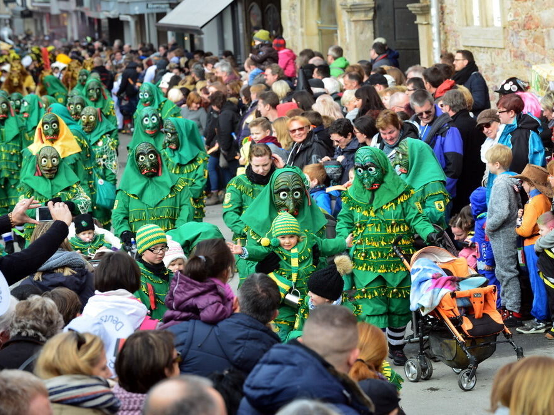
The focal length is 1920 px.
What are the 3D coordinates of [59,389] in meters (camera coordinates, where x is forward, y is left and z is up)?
(7.35, 0.83, -0.70)

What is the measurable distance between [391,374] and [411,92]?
11.2 m

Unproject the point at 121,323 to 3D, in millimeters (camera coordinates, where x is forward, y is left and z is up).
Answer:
(10007, 808, -605)

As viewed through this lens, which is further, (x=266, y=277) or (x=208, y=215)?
(x=208, y=215)

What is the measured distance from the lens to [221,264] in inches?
388

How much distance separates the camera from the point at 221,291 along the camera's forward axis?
9375 millimetres

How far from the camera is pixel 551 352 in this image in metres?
14.1

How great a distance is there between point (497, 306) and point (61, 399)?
9.21m

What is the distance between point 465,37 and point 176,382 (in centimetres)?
2436

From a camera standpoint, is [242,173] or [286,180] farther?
[242,173]

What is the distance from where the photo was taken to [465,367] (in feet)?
43.1

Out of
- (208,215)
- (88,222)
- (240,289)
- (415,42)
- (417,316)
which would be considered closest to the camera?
(240,289)

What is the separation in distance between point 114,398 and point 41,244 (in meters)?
3.07

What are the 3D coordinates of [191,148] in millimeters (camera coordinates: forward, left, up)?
(19764, 882, 608)

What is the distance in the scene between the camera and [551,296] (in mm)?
14761

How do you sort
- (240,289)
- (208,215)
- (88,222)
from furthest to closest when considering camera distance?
(208,215), (88,222), (240,289)

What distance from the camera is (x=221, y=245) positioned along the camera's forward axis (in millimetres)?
10179

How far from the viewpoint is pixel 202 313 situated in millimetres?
9039

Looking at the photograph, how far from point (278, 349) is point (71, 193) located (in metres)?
12.4

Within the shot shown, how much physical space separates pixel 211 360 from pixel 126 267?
1.94 metres

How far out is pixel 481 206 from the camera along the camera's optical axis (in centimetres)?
1655

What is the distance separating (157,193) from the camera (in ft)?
56.1

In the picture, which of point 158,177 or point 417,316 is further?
point 158,177
